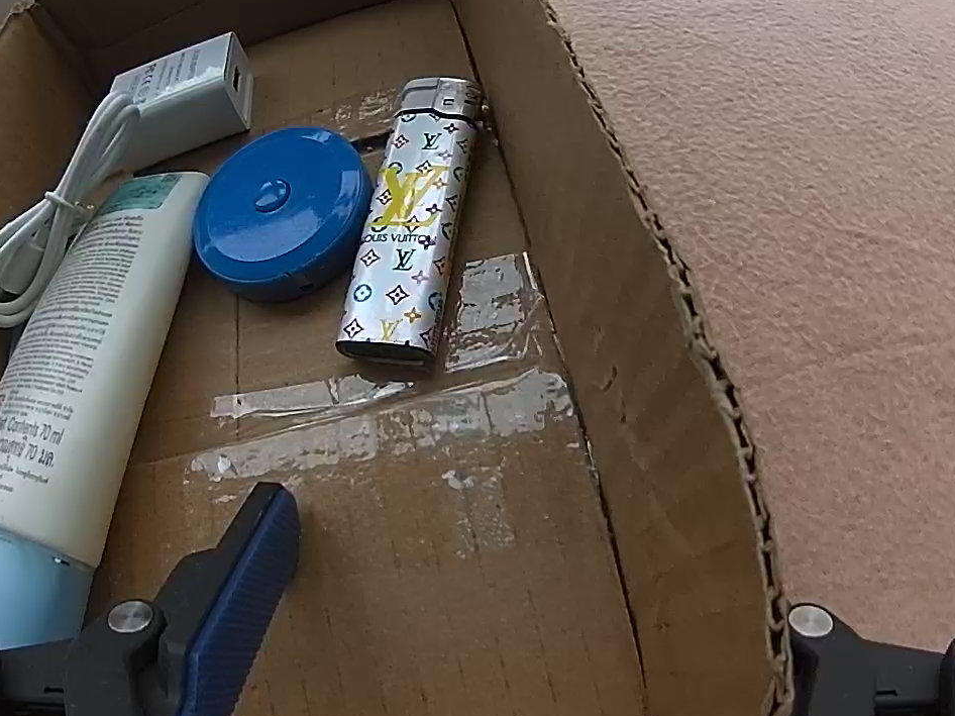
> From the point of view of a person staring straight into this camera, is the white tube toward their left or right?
Right.
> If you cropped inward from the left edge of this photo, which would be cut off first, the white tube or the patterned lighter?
The white tube.
